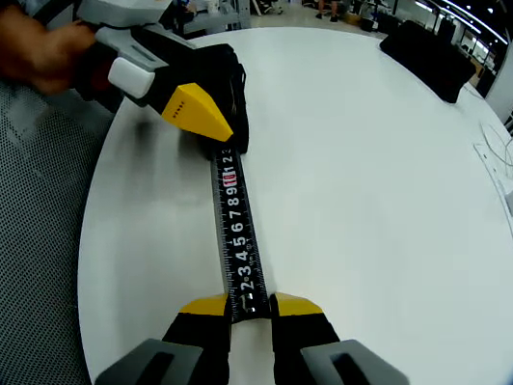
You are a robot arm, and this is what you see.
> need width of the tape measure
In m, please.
0.024 m
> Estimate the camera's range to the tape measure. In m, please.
0.116 m
